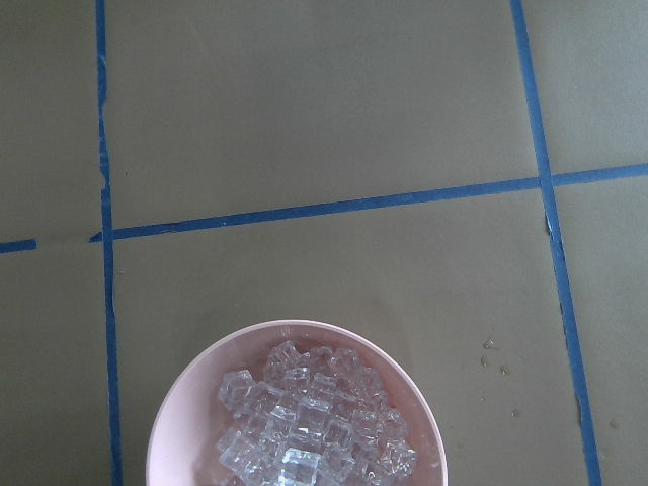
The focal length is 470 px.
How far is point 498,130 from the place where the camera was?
0.421 meters

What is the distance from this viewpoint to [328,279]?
0.420 meters

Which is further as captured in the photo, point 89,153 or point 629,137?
point 89,153

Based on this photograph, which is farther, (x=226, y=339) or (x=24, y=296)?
(x=24, y=296)

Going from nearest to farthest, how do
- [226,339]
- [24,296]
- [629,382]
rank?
[226,339] < [629,382] < [24,296]

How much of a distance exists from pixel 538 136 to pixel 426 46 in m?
0.131

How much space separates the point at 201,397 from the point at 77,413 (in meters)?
0.150

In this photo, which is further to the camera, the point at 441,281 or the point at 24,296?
the point at 24,296

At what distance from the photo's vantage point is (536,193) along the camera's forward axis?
0.411 meters

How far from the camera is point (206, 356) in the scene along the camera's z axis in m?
0.327

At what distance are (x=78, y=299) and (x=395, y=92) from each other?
355 millimetres

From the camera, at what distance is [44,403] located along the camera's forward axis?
17.04 inches

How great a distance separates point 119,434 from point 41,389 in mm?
88

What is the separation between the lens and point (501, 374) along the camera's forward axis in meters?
0.397

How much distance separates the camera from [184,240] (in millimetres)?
438

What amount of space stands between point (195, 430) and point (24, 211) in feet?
0.909

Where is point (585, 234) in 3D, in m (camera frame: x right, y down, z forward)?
(0.225, -0.006, 0.404)

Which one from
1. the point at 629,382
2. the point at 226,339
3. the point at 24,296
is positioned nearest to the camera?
the point at 226,339

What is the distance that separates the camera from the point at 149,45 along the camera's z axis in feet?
1.525

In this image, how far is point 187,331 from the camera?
428mm

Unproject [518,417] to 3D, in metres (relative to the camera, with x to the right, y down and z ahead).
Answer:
(0.162, 0.147, 0.391)

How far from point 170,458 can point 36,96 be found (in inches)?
14.77

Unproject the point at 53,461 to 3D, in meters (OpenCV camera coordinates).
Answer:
(-0.248, 0.201, 0.426)
